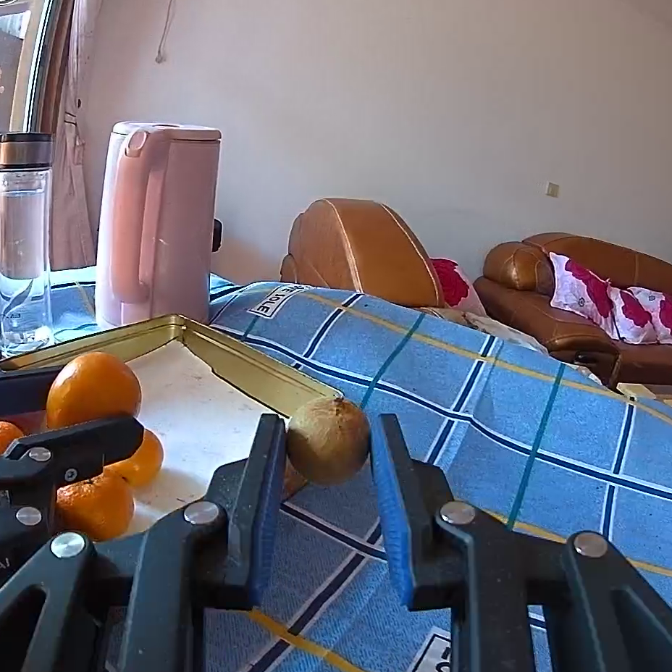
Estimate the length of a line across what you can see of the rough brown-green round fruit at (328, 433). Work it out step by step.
True size ≈ 2.4 cm
Opposite edges: (328, 399), (328, 484)
Size in the image = 484 − 399 = 85 px
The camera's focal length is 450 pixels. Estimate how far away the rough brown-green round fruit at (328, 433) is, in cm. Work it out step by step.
Depth = focal length × true size / size in the image = 450 × 2.4 / 85 = 12.7 cm
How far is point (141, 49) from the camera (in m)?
2.05
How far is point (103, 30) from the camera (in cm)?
197.0
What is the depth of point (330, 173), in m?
2.42
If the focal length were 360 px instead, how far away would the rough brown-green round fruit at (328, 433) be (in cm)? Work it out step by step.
Depth = focal length × true size / size in the image = 360 × 2.4 / 85 = 10.2 cm
